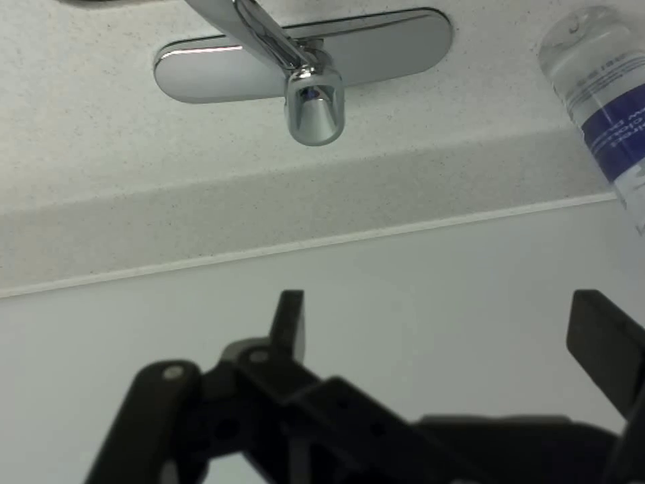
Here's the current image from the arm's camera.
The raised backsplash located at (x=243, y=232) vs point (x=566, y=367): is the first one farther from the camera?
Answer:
Yes.
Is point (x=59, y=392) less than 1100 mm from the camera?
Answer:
Yes.
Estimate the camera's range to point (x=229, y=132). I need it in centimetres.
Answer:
48.6 cm.
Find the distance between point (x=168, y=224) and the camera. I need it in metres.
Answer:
0.502 m.
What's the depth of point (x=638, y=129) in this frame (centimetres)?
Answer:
38.1 cm.
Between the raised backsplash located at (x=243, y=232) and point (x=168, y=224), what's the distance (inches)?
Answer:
3.0 in.
